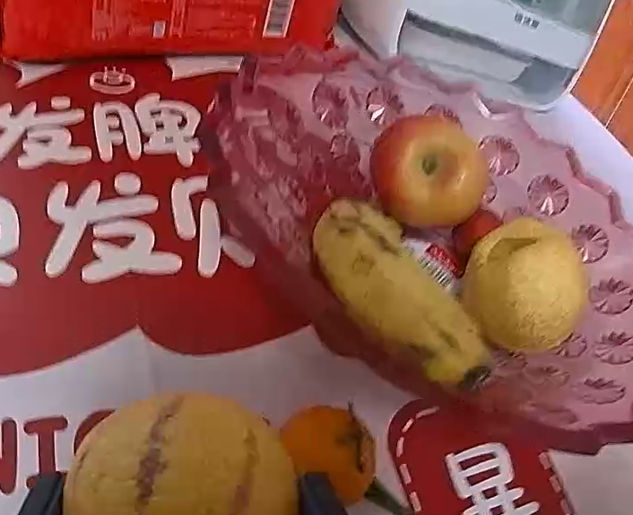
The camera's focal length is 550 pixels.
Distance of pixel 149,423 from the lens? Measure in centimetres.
Roughly 9.6 centimetres.
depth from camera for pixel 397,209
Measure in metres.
I'd estimate 0.307 metres.
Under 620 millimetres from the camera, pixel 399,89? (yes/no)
Yes
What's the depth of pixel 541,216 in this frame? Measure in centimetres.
Approximately 34.8 centimetres.
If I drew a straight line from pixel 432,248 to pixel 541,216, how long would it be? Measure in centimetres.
About 8.6 centimetres.
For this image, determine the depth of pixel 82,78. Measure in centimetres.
Somewhere near 36.8 centimetres.
